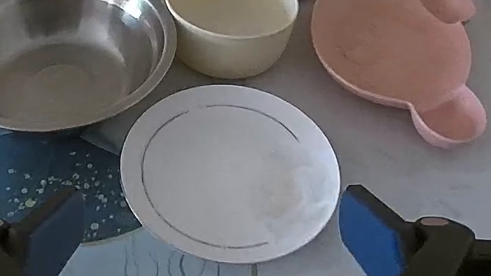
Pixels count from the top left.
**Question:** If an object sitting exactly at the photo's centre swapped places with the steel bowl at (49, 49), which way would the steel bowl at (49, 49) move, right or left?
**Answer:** Right

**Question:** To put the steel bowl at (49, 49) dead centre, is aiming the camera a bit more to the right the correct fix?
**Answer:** No

